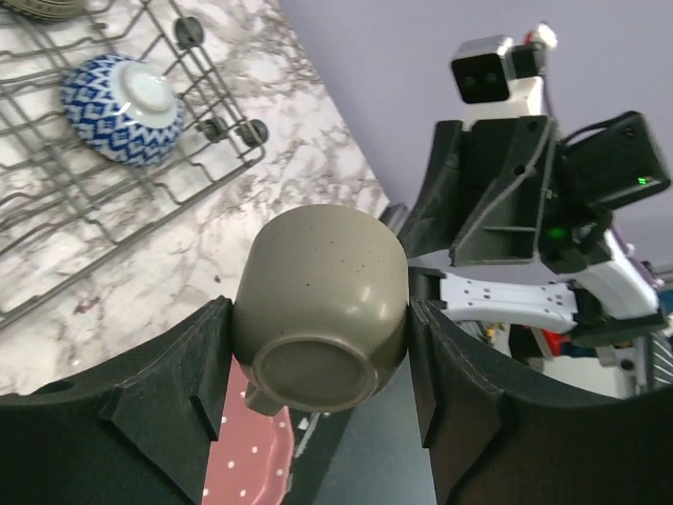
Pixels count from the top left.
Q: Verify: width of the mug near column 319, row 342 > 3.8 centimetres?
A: yes
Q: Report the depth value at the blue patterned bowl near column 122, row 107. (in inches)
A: The depth is 15.0 inches.
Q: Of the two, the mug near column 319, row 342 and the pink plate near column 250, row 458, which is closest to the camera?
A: The mug is closer to the camera.
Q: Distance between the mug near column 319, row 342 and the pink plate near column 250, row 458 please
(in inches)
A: roughly 13.9 inches
